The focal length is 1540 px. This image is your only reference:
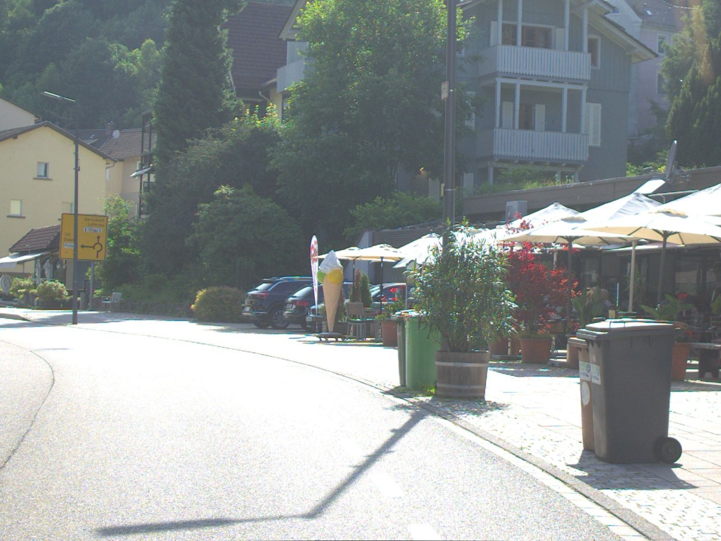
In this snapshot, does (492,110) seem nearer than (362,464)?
No

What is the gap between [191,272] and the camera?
65230 mm

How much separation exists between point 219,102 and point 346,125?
13015 millimetres

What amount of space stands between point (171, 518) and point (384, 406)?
7405 mm

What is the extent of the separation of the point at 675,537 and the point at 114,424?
7034 millimetres

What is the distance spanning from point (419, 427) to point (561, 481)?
3.57m

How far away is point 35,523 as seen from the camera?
348 inches

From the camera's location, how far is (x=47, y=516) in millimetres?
9047

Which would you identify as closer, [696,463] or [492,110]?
[696,463]

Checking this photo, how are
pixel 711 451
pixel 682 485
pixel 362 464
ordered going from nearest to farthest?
pixel 682 485, pixel 362 464, pixel 711 451

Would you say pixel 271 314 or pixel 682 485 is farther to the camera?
pixel 271 314

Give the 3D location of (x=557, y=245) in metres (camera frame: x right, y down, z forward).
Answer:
(3.32, -0.42, 25.99)

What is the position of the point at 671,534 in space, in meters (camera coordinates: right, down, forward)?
(1.74, 1.46, 8.63)

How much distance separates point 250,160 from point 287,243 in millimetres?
6075

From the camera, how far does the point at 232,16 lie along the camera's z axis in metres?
69.5

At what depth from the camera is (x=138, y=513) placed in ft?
30.4

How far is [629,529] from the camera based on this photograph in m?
8.68

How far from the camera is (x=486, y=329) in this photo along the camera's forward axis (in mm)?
16779

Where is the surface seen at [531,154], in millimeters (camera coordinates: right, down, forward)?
(6629, -4480, 59896)

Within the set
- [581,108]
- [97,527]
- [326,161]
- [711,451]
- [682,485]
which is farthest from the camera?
[581,108]

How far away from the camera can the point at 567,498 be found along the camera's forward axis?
983 centimetres

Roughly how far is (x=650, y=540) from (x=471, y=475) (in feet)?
8.39

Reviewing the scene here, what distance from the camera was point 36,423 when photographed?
14.4m
